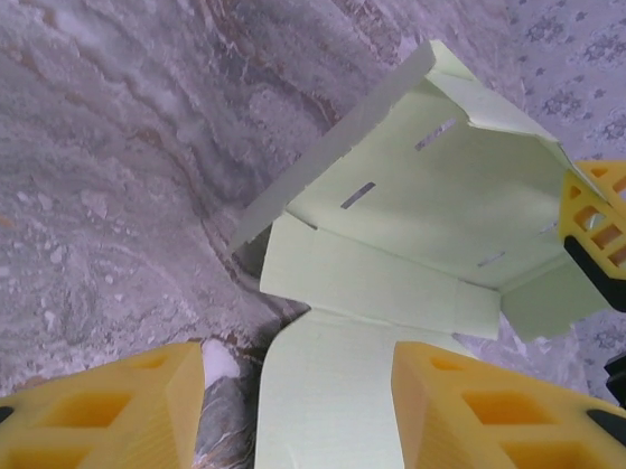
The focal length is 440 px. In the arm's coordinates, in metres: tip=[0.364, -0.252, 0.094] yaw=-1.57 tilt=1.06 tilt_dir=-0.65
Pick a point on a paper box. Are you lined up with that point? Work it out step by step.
Paper box: at (431, 189)
Going straight down, the gripper lands at: (122, 358)
Gap right in the picture ≈ 0.115 m
Gap up in the picture ≈ 0.075 m
Picture right, in the arm's axes = (cos(yaw), sin(yaw)) = (cos(-1.57), sin(-1.57)) = (0.001, -1.000)
Picture up, in the arm's axes = (-sin(yaw), cos(yaw)) = (1.000, 0.001)
Move = gap right · picture right + gap up · picture up = 0.115 · (0.001, -1.000) + 0.075 · (1.000, 0.001) = (0.075, -0.115) m
New position = tip + move = (0.364, -0.252) + (0.075, -0.115) = (0.439, -0.367) m
Length of the move = √(0.075² + (-0.115)²) = 0.137 m
Lined up (within 0.02 m)? 0.137 ≥ 0.02, so no
